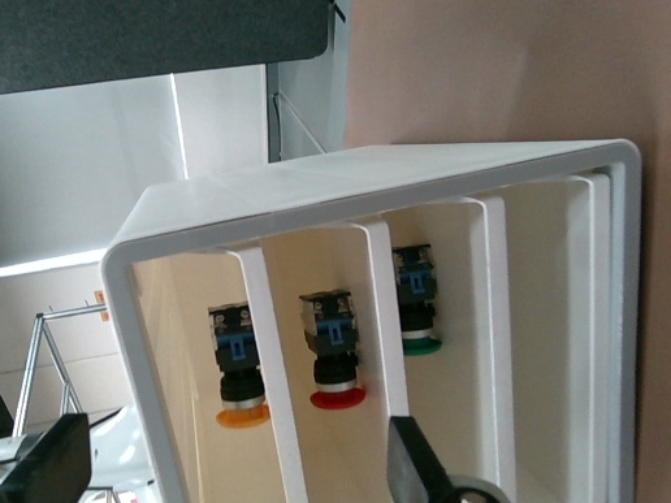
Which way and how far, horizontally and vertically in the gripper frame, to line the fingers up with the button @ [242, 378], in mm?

8 to the left, then 34 down

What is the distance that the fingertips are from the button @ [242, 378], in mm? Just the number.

163

